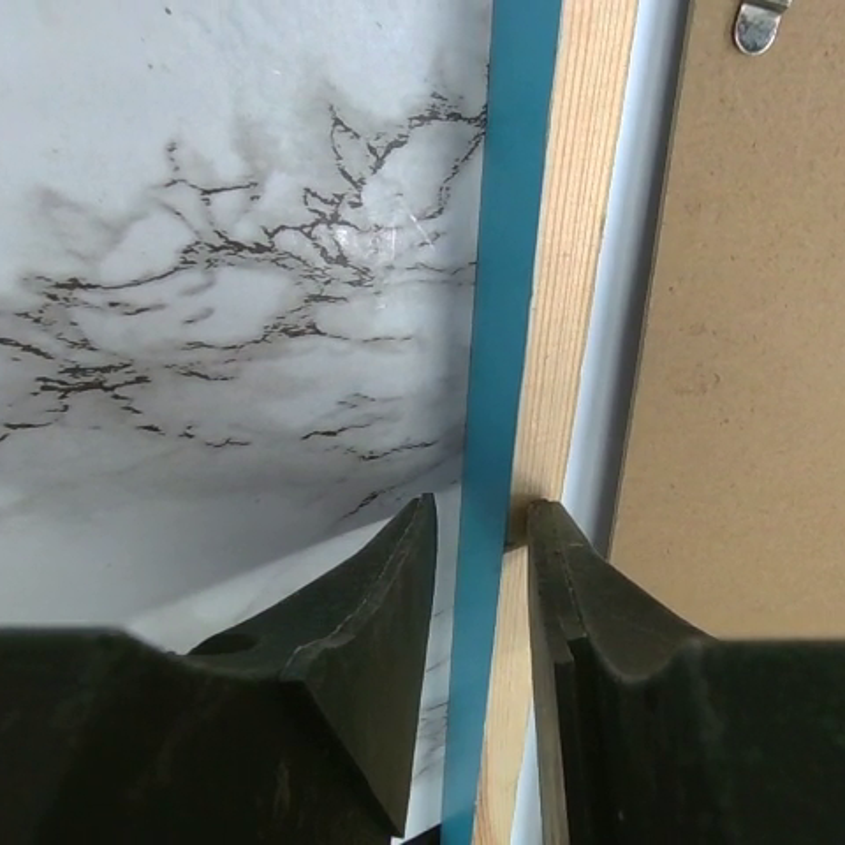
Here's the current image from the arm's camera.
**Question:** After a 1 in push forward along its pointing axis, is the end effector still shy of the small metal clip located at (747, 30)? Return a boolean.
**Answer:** true

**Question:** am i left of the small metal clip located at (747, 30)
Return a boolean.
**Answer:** true

